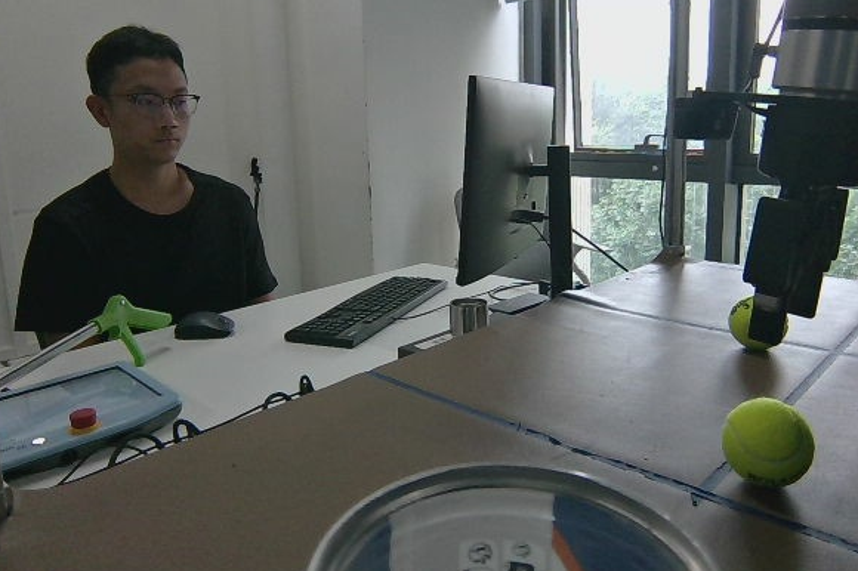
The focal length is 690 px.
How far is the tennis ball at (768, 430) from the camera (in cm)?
51.6
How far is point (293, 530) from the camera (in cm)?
49.8
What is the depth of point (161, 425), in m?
0.893
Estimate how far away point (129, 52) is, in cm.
133.5
